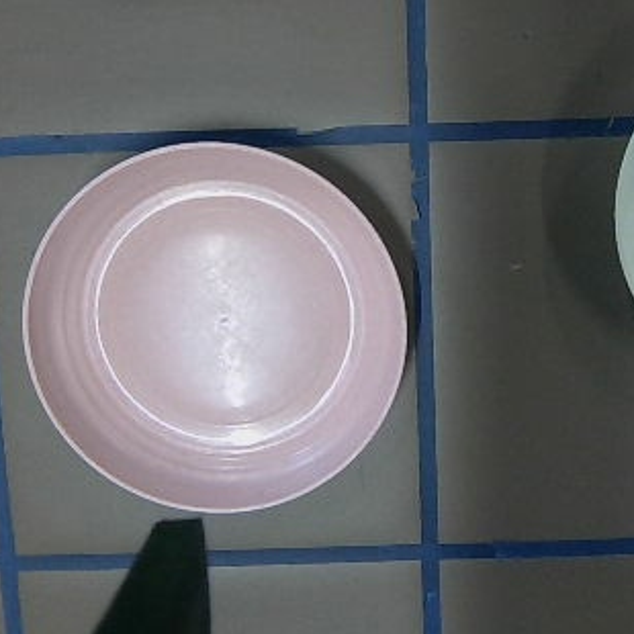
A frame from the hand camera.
Q: How wide is the pink plate at [217, 309], so I know how far to open the claw?
A: I'd put it at 205mm.
Q: Guess how far the pink plate at [217, 309] is from the lens.
A: Somewhere near 516mm.
